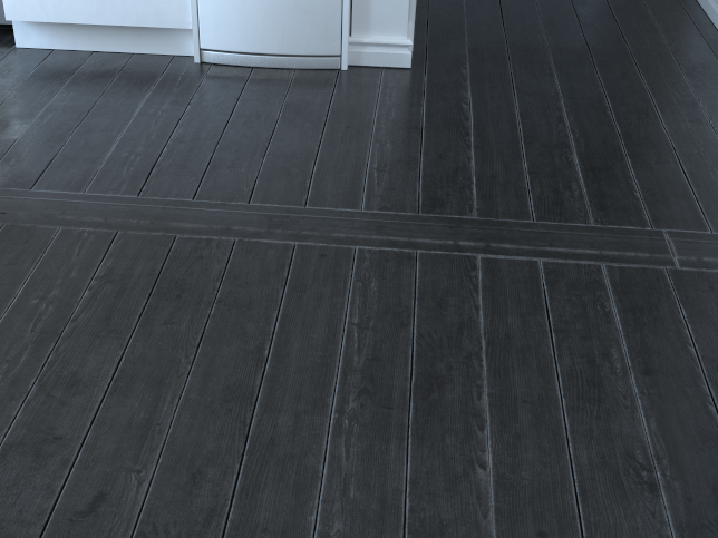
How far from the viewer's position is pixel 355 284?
8.68 feet

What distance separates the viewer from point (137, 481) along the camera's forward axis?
2.02 m

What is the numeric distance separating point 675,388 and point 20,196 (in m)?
1.96

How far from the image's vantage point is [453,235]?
2862 millimetres

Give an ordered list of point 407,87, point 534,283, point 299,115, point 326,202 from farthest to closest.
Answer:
point 407,87 > point 299,115 > point 326,202 > point 534,283

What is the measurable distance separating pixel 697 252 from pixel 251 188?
52.5 inches

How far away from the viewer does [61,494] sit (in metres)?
1.99

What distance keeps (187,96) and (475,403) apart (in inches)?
76.0

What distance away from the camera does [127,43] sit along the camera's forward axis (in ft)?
13.1

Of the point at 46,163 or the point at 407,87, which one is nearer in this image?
the point at 46,163

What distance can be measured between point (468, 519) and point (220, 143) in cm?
179

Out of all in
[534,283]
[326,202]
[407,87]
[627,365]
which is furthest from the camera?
[407,87]

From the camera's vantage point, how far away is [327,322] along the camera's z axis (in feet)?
8.21

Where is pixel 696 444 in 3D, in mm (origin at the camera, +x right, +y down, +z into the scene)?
(726, 378, 2177)

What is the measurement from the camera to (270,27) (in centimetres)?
382

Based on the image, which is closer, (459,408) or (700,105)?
(459,408)

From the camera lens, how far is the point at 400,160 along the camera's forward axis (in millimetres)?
3262

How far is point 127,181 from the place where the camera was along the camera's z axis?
309 centimetres

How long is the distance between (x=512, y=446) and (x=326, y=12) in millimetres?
2188

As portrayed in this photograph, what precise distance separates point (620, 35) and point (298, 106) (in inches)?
63.7

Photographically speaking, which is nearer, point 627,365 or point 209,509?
point 209,509

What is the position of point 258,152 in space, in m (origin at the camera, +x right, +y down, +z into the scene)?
(-0.34, -0.40, 3.29)

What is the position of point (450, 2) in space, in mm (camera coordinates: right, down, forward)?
(441, -1279, 4671)
